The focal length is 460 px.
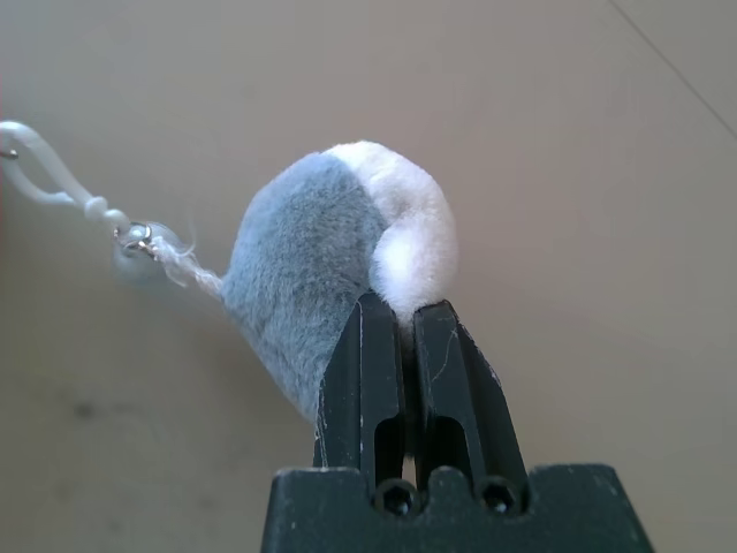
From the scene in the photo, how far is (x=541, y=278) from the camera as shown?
0.712 feet

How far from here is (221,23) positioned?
20.0 cm

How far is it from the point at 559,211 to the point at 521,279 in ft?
0.16

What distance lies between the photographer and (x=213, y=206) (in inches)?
6.90

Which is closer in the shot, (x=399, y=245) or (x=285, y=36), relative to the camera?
(x=399, y=245)

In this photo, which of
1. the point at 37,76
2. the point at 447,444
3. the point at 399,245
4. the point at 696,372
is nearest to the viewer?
the point at 447,444

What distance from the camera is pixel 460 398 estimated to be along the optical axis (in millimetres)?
83

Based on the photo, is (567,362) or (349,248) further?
(567,362)

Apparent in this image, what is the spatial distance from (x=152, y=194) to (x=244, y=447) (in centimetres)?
9.8

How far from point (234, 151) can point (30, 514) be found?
0.14 m

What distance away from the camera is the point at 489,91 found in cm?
24.2

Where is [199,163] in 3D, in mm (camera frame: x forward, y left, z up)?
(179, 64, 45)

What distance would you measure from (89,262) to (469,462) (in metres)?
0.14

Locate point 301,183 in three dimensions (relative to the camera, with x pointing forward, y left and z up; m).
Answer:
(0.129, 0.017, 0.026)

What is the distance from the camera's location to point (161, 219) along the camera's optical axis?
0.17 m

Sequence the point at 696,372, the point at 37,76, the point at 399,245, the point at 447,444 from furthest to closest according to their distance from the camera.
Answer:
the point at 696,372
the point at 37,76
the point at 399,245
the point at 447,444

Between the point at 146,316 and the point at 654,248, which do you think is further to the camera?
the point at 654,248

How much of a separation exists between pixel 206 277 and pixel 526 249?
14.7cm

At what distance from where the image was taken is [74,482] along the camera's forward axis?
13.5 centimetres

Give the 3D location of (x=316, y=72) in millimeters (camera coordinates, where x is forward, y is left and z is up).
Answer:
(209, 21, 95)

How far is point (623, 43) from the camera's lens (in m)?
0.29

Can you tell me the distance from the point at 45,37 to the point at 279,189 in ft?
0.41

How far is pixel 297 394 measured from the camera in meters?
0.12
